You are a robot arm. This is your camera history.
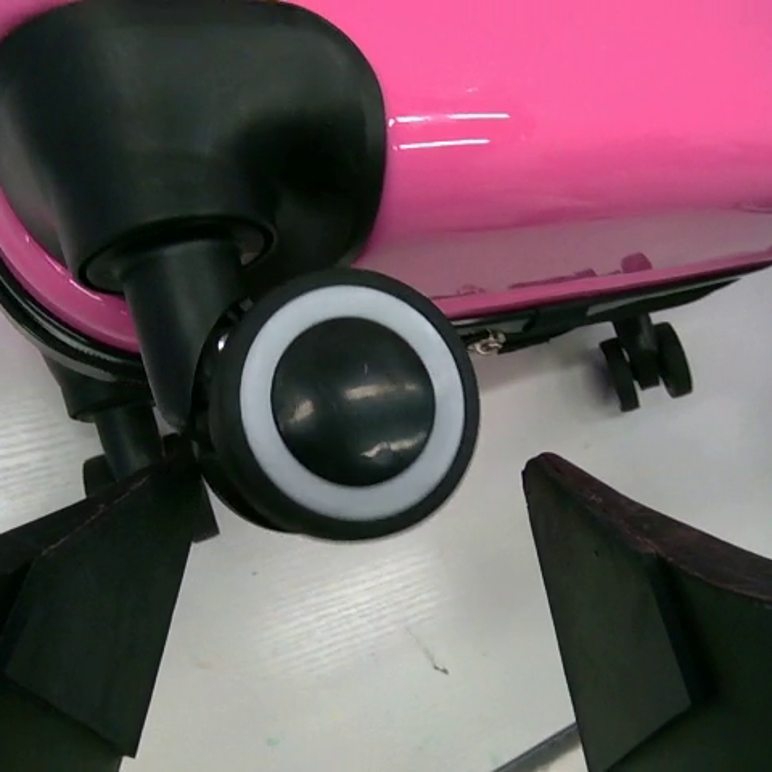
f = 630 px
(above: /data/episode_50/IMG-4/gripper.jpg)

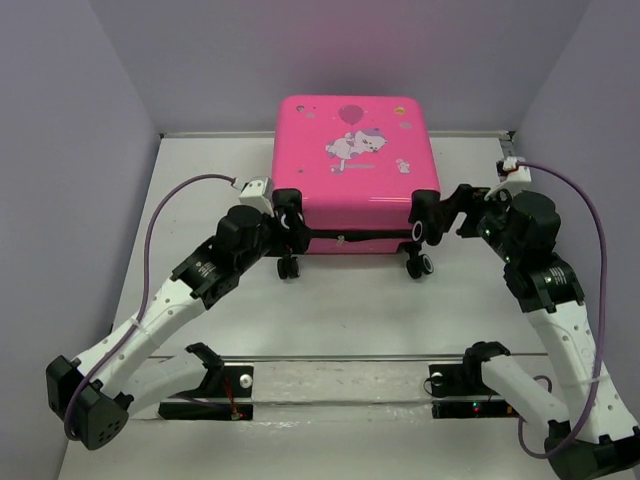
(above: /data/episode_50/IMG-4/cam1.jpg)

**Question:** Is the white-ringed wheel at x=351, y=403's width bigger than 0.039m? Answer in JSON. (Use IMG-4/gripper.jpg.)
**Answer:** {"value": true}

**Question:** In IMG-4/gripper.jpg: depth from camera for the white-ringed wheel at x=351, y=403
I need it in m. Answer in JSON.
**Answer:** {"value_m": 0.109}

